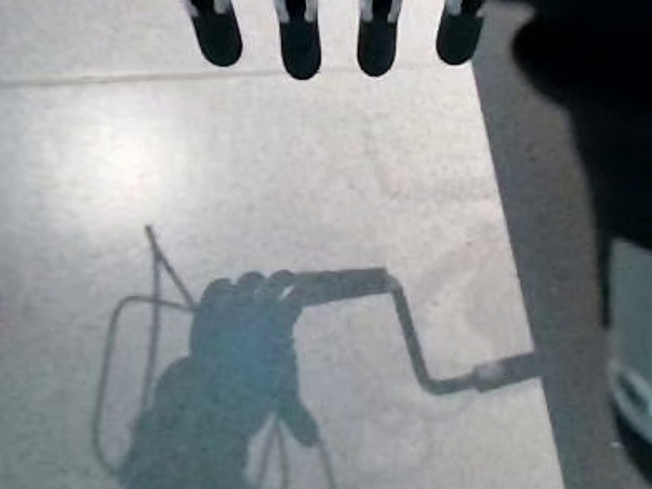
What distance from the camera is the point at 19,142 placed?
0.379 m

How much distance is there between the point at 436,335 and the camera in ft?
1.493

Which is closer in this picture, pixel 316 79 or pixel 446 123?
pixel 316 79

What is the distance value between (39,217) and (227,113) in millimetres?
154

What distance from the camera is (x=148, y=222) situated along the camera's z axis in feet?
1.300

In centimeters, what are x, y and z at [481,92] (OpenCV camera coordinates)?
(15.3, -15.0, 50.4)

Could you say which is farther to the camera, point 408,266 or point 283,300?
point 408,266

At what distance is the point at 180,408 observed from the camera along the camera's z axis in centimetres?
38.5

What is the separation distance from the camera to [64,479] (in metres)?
0.359

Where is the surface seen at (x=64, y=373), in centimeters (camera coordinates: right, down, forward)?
(-17.6, 8.7, 36.7)

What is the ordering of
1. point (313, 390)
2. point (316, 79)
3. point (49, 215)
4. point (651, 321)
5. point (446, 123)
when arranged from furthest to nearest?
point (446, 123)
point (316, 79)
point (313, 390)
point (49, 215)
point (651, 321)

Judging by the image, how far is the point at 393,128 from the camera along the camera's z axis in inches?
18.46

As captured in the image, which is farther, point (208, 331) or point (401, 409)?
point (401, 409)

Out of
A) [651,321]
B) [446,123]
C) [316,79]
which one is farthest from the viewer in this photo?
[446,123]

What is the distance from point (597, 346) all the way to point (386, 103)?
1.046ft

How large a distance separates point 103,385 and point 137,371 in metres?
0.022

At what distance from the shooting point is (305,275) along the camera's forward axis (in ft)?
1.399

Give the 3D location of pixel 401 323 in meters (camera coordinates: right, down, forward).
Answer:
(0.066, 0.068, 0.447)

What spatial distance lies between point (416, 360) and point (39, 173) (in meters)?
0.322

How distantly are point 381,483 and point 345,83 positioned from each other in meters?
0.337

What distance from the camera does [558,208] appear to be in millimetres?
518

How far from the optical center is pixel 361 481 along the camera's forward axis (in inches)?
16.33

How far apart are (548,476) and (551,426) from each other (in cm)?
4.3
